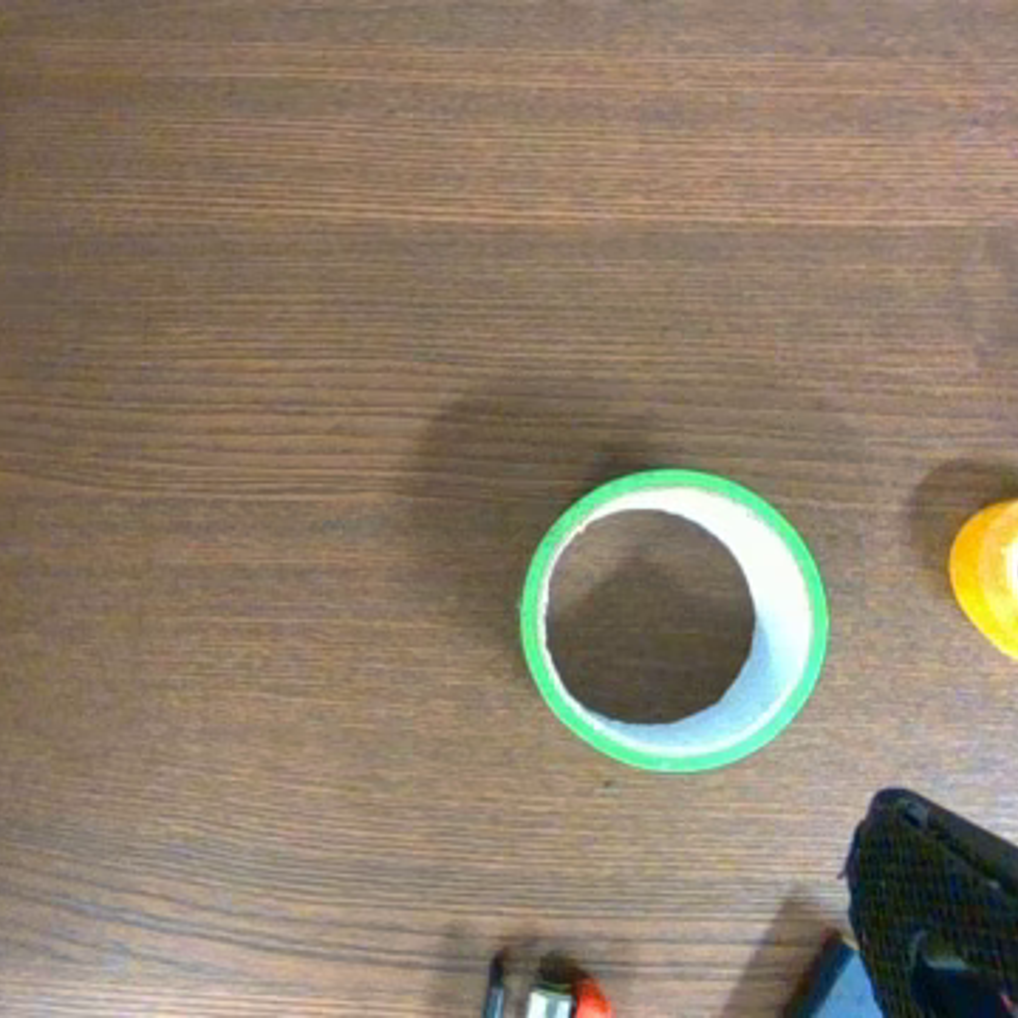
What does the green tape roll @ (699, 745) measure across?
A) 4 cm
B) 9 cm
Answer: B)
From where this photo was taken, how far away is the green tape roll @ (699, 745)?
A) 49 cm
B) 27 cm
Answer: B)
